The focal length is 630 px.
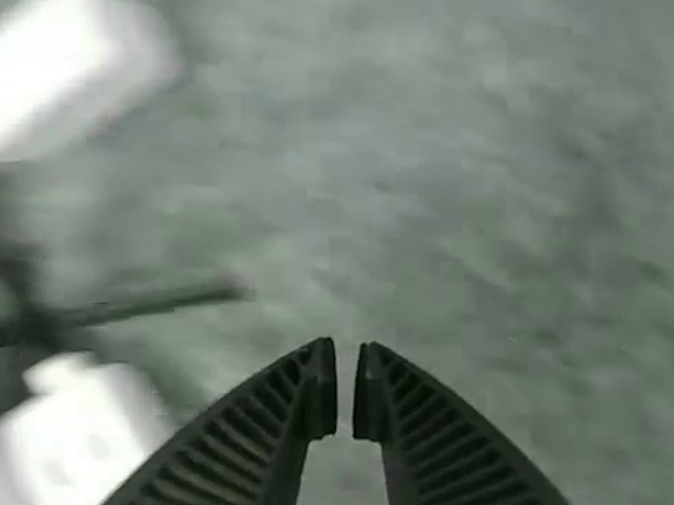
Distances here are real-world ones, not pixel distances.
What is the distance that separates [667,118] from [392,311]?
0.294 ft

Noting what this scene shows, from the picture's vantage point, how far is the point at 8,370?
0.177 meters

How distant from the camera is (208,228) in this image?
6.85 inches

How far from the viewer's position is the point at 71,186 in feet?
0.582

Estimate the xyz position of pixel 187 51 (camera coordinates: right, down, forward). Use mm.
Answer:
(-41, -55, 176)

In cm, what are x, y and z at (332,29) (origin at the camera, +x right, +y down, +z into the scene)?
(-0.1, -6.1, 17.3)

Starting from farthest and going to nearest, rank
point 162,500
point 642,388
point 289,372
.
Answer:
point 642,388 > point 289,372 > point 162,500

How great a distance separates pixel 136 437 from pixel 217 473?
7.1 cm

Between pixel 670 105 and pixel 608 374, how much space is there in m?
0.073

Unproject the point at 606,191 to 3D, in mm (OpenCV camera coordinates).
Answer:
(72, -16, 165)

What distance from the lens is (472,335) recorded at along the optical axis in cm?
16.7

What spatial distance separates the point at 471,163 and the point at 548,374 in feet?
0.196

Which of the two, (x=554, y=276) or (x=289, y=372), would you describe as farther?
(x=554, y=276)

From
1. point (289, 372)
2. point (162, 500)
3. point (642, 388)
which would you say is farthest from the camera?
point (642, 388)

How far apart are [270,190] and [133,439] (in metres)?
0.072

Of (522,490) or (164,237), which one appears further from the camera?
(164,237)

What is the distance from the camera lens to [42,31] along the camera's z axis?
0.497ft

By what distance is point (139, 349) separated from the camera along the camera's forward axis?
17.5 cm

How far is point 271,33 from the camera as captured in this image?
174 mm

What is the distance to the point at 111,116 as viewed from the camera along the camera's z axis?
17.4 cm

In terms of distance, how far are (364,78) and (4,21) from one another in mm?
101

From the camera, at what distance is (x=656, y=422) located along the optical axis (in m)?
0.162

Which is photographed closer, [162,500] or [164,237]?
[162,500]
